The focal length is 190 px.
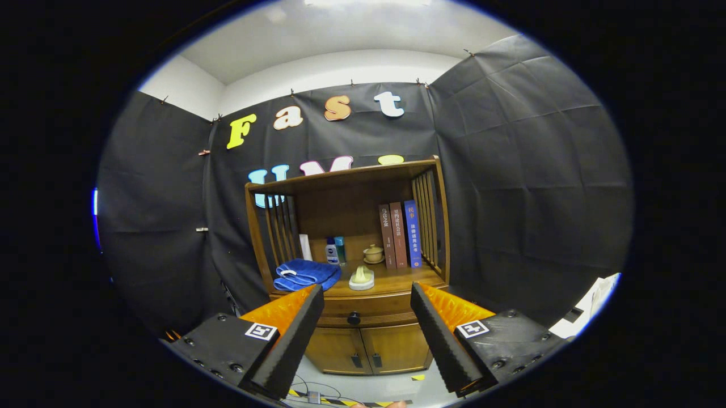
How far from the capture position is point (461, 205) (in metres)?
1.057

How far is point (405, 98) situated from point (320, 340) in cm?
180.6

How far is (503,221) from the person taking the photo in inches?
30.37

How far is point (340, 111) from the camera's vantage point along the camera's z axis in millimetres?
1197

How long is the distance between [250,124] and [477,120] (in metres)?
1.682

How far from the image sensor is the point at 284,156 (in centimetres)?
116.5

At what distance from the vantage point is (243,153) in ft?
3.750

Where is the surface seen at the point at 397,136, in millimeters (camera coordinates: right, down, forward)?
(206, -600, 1197)

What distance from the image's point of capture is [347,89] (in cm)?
121.6

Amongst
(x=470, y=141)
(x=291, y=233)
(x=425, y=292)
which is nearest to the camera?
(x=425, y=292)

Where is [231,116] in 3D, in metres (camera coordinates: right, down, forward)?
(-1.288, -1.027, 1.154)

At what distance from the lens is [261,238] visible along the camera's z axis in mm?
505

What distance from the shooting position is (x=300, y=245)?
2.531ft

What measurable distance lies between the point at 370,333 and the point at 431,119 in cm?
153.9

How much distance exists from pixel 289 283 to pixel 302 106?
1.430m

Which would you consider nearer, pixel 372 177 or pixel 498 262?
pixel 372 177

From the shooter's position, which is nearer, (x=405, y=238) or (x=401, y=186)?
(x=405, y=238)
